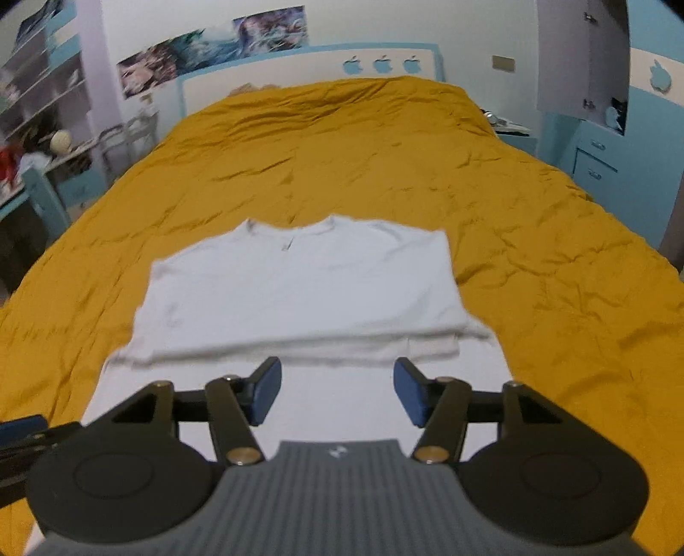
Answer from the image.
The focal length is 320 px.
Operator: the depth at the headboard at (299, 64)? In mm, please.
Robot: about 1526 mm
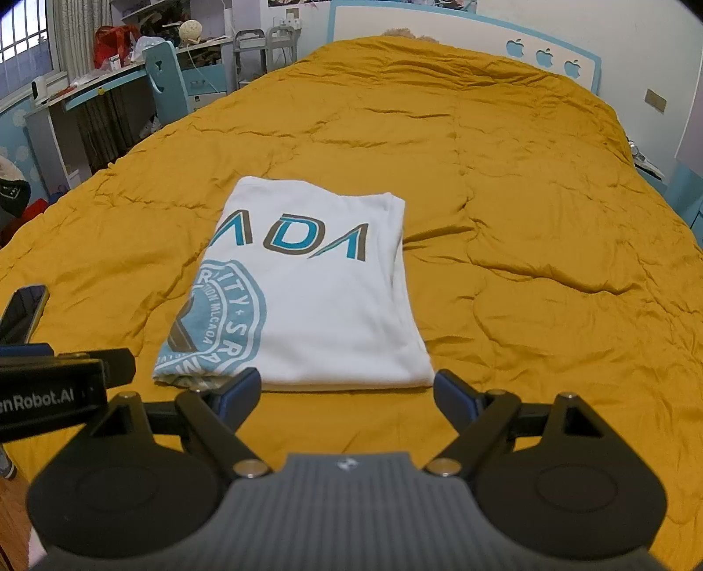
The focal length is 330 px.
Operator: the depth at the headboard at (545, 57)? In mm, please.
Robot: about 1199 mm
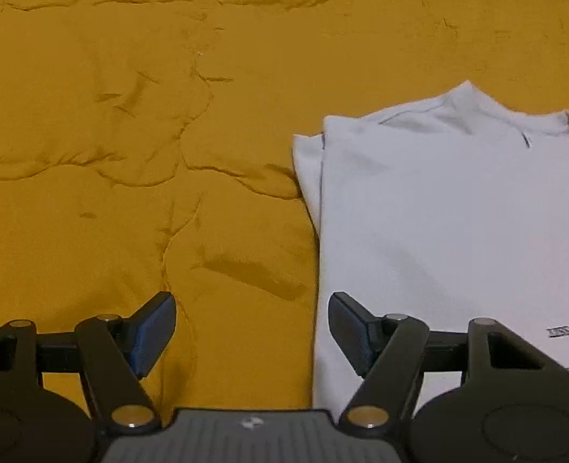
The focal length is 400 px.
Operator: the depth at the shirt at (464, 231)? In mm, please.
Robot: about 266 mm
